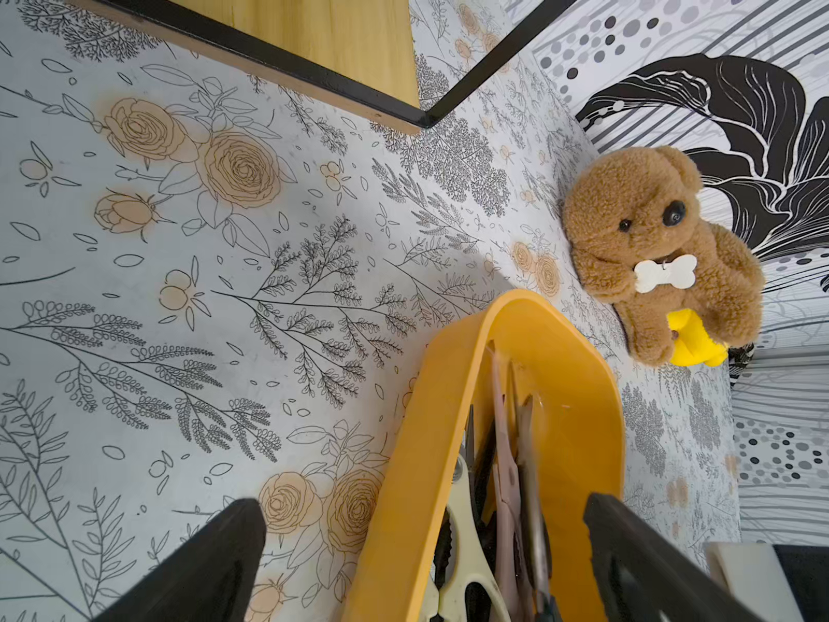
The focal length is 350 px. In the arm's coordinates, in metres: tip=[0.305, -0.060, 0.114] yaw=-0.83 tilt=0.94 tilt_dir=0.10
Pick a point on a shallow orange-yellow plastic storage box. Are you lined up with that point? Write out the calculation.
Shallow orange-yellow plastic storage box: pixel (579, 433)
Where the gripper would land if lowered vertically: (285, 461)
Offset right in the picture ≈ 0.215 m
Offset up in the picture ≈ 0.004 m
Picture right, in the arm's axes = (cos(yaw), sin(yaw)) = (cos(-0.83), sin(-0.83)) = (0.675, -0.738)
Picture up, in the arm's axes = (-sin(yaw), cos(yaw)) = (0.738, 0.675)
Move = offset right × picture right + offset up × picture up = 0.215 × (0.675, -0.738) + 0.004 × (0.738, 0.675) = (0.148, -0.156) m
Goal = tip + move = (0.305, -0.060) + (0.148, -0.156) = (0.453, -0.216) m
Length of the move = √(0.148² + (-0.156)²) = 0.215 m
Lined up (within 0.02 m)? 0.215 ≥ 0.02, so no
